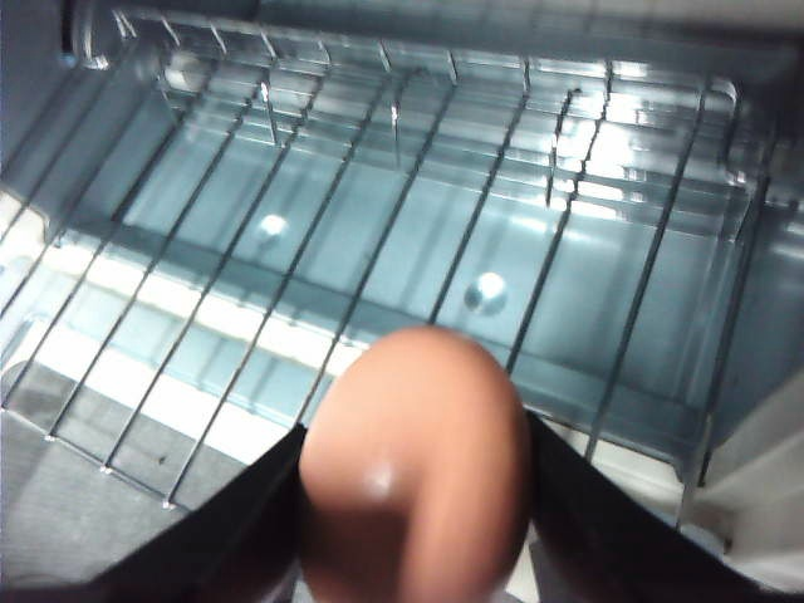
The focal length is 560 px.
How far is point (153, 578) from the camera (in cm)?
6.8
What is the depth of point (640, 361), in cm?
19.1
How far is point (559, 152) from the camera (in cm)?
20.9
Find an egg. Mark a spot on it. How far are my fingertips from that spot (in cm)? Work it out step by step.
Where the fingertips would meet: at (416, 435), depth ≈ 12.3 cm
Egg: at (417, 449), depth ≈ 8.9 cm
Forward = object depth - fingertip depth = 8.9 - 12.3 = -3.4 cm
Right of the fingertips ≈ 0.0 cm
Down from the fingertips ≈ -0.6 cm
Total distance = √(forward² + right² + down²) = √((-3.4)² + 0.0² + (-0.6)²) = 3.5 cm
